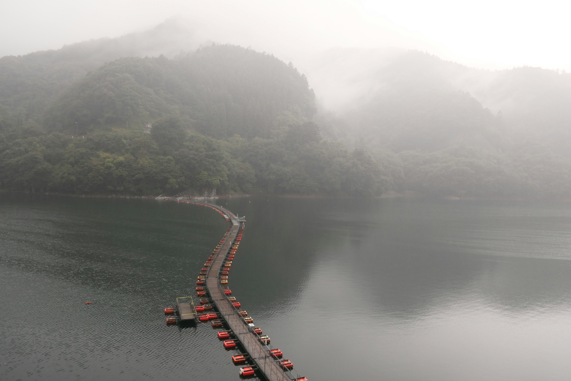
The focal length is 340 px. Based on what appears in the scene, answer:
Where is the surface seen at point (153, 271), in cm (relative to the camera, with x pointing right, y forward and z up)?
(-1371, 3566, -837)

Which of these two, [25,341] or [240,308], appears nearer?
[25,341]

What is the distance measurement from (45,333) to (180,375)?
35.8ft

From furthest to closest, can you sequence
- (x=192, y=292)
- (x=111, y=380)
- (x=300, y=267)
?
(x=300, y=267), (x=192, y=292), (x=111, y=380)

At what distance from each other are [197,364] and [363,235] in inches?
1671

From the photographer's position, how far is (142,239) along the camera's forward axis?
157 ft

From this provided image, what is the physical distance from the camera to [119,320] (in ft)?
82.7

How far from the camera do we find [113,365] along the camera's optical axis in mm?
20266

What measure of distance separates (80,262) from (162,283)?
11353 millimetres

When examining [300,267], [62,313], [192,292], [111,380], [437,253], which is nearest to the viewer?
[111,380]

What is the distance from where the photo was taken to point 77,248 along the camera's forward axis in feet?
138

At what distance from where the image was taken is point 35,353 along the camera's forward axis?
21.0 m

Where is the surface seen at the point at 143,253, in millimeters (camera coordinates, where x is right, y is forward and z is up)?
(-17106, 41406, -7616)

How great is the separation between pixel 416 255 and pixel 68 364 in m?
41.5

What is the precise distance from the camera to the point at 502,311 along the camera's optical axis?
3109cm

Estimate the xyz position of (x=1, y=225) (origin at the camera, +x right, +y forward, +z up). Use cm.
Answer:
(-4292, 5191, -527)

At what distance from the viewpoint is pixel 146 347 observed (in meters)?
22.1

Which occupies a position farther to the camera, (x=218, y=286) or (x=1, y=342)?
(x=218, y=286)

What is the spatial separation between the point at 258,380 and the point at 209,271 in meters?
17.1

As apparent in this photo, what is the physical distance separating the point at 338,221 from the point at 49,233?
50.2 metres

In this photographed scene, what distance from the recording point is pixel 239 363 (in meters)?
21.1

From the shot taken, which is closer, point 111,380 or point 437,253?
point 111,380

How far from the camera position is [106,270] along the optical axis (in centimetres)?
3512
